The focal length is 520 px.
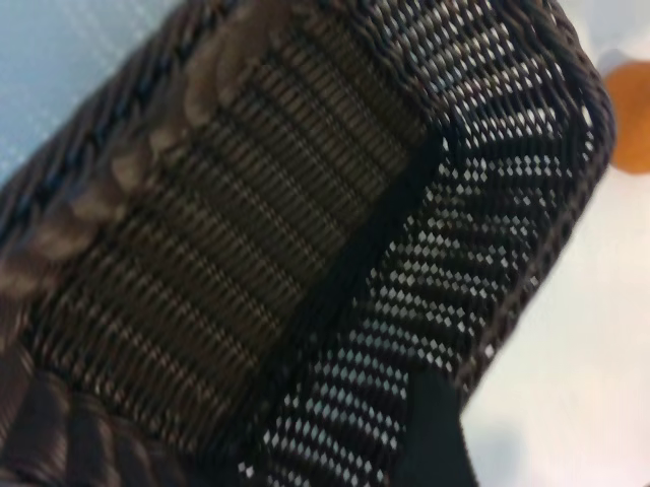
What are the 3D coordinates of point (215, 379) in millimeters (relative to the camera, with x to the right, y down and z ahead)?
(-47, 60, 212)

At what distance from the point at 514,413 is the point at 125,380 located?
25.6 cm

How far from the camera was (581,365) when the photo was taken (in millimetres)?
385

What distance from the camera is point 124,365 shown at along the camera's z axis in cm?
19.3

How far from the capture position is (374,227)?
242mm

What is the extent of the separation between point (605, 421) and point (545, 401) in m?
0.08

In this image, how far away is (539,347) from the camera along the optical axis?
14.01 inches

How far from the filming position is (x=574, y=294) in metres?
0.36

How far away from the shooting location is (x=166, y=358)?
0.659 feet

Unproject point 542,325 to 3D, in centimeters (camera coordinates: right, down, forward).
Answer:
(14.0, 6.3, 35.0)

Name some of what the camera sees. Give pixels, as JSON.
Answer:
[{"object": "orange", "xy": [633, 117]}, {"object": "weave", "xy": [305, 203]}]

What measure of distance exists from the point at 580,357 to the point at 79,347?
337 mm

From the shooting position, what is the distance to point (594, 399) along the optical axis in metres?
0.40

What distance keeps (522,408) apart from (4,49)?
1.125ft

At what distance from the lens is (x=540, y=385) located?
36.0 centimetres
